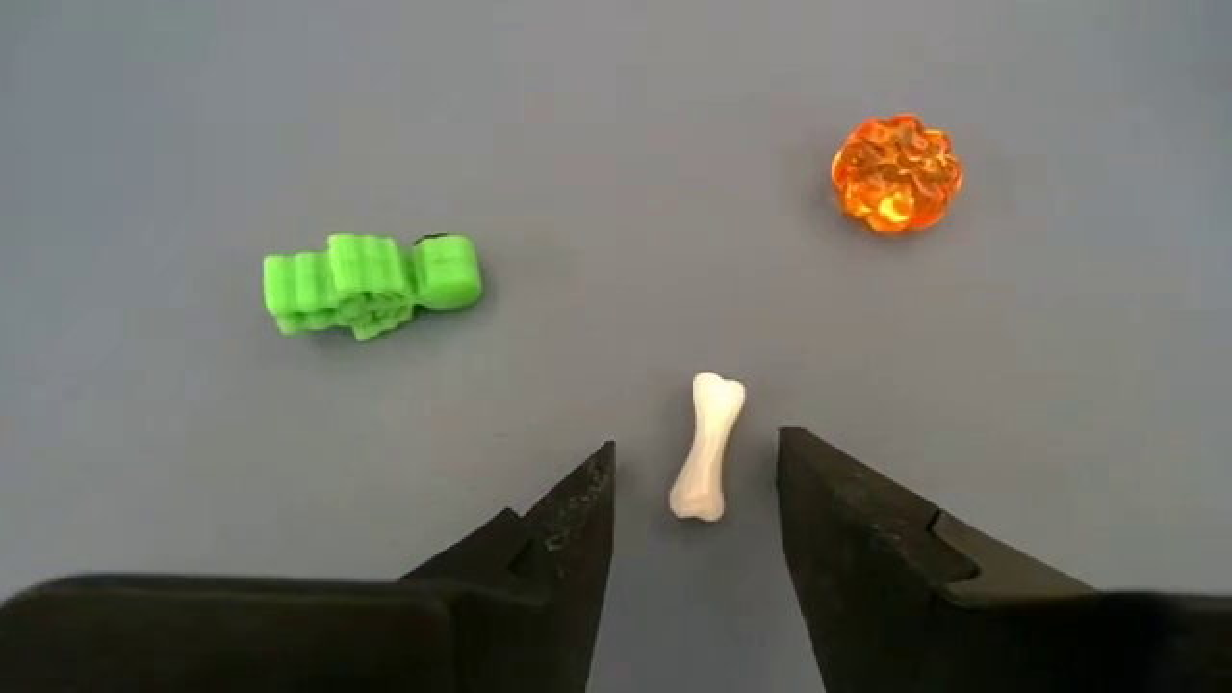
Query: How far back from the lens is the orange pumpkin? In centimeters, please. A rough figure will do.
Result: In this image, the depth of the orange pumpkin is roughly 12 centimetres.
Query: How wide should I open the fingers to get around the orange pumpkin? In centimeters, please. A rough figure will do.
Result: To grasp the orange pumpkin, the gripper must open about 2 centimetres.
Query: Find the distance between the green trinket and the camera. In centimeters, please. A rough figure will do.
Result: The z-distance from the camera to the green trinket is 10 centimetres.
Query: Say the depth of the small white bone. In centimeters, please. A rough figure will do.
Result: Seen from the camera, the small white bone lies at a depth of 10 centimetres.
